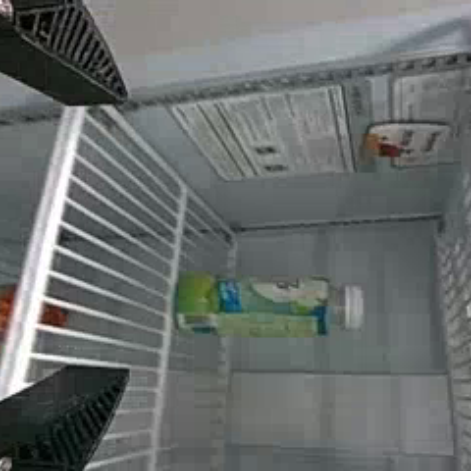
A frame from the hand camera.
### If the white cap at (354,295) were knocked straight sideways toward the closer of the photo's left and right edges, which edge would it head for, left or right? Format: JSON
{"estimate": "right"}

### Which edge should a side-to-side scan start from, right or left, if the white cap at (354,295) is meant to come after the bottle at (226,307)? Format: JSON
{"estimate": "left"}

